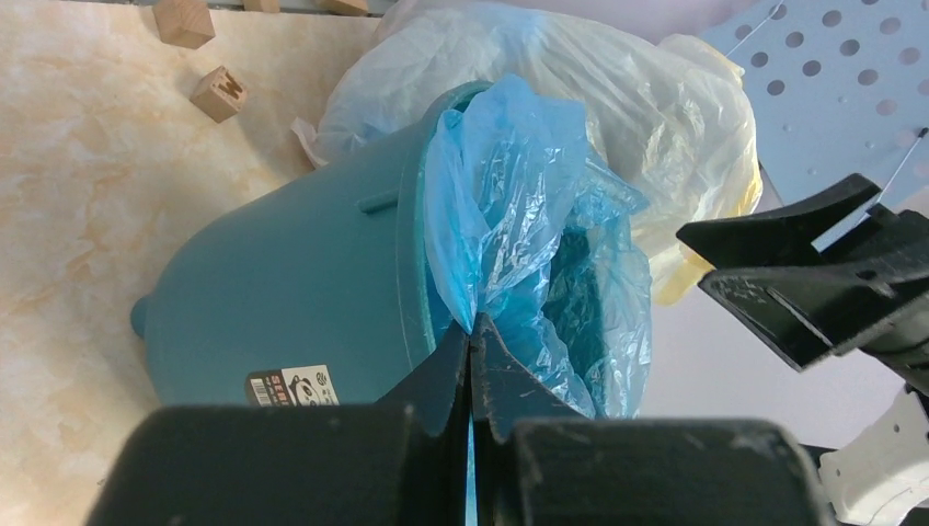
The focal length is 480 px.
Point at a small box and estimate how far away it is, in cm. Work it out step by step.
Pixel: (220, 93)
Edge pixels: (204, 111), (235, 80)
Span in the image = sqrt((235 - 204)^2 + (111 - 80)^2) = 44 px
Actual span ≈ 3.8 cm
Distance from the camera = focal length * actual span / span in the image = 480 * 3.8 / 44 = 41.5 cm
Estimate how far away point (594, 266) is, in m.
0.351
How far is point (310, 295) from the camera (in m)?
0.214
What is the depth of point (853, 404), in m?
0.803
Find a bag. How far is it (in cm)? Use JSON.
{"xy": [663, 98], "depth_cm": 45.0}
